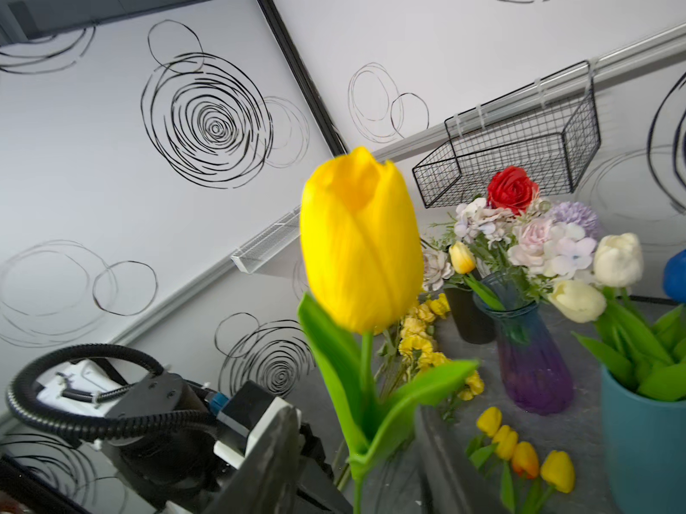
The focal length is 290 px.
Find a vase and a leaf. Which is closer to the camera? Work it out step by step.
Vase: pixel (537, 381), depth ≈ 44.9 cm
Leaf: pixel (672, 382), depth ≈ 23.4 cm
Depths: 23.4 < 44.9
Closer: leaf
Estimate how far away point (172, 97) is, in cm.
71.0
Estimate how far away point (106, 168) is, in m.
0.640
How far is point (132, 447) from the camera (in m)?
0.206
